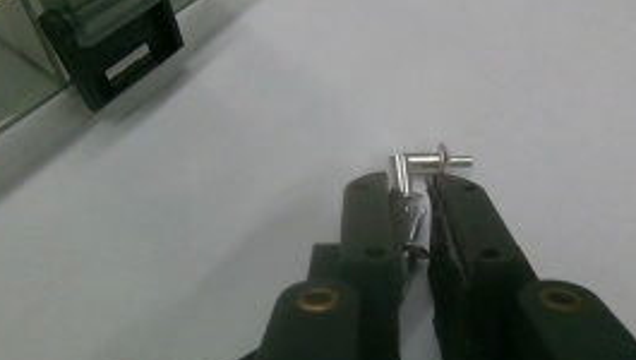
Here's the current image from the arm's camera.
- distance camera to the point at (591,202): 5.0 in
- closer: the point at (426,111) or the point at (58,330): the point at (58,330)
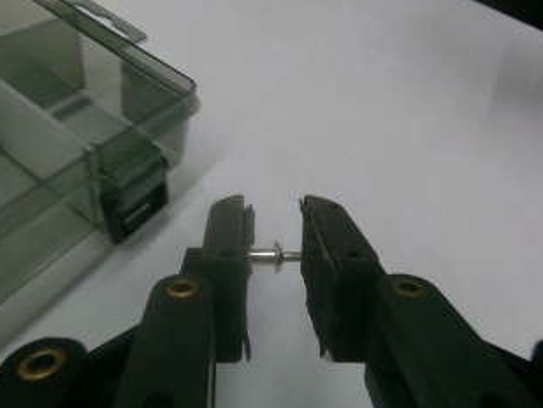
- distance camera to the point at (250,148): 7.3 in
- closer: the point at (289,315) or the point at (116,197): the point at (116,197)
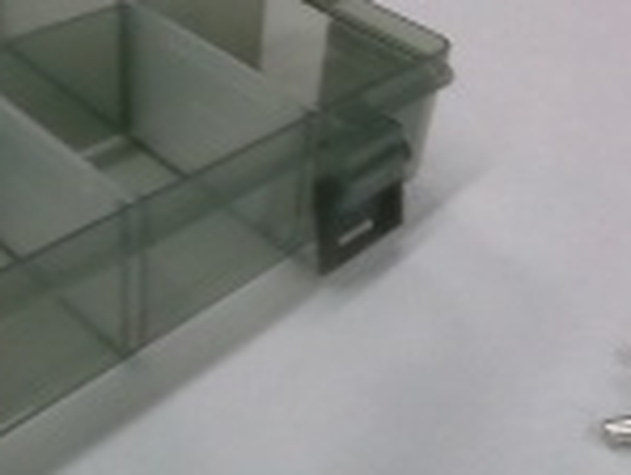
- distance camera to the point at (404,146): 8.2 in
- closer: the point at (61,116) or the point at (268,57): the point at (61,116)
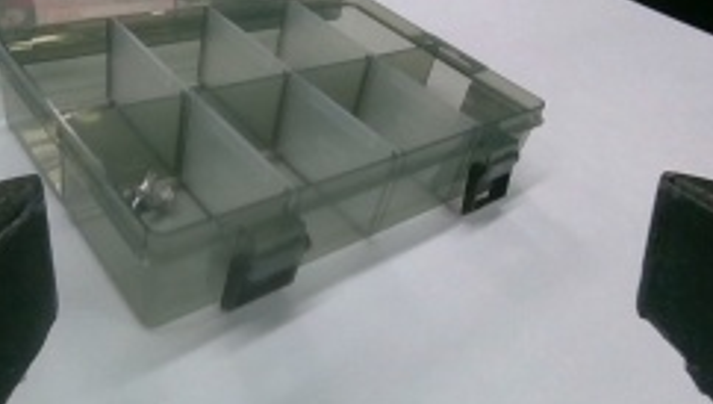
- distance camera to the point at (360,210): 9.1 in
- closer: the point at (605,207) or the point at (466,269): the point at (466,269)
